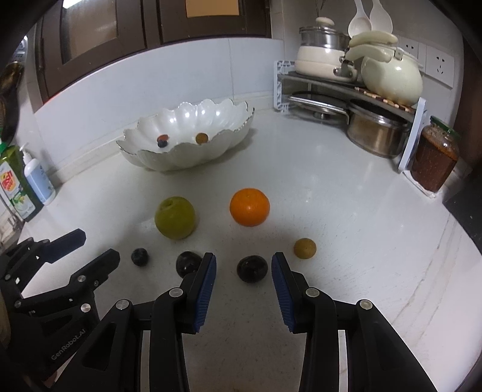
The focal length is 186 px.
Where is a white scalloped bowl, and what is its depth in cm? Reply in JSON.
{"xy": [180, 157], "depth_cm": 25.4}
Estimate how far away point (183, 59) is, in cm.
34.5
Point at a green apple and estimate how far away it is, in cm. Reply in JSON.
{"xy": [175, 217], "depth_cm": 18.3}
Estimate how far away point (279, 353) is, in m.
0.119
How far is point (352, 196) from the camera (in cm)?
24.4
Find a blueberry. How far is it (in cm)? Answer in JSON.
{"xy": [140, 257], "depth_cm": 17.8}
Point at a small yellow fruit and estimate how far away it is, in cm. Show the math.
Pixel: (304, 248)
Edges: (304, 237), (304, 259)
Apparent size = 259 - 237 = 22 px
Real size: about 2.2 cm
Distance = focal length * real size / apparent size = 186 * 2.2 / 22 = 18.6 cm
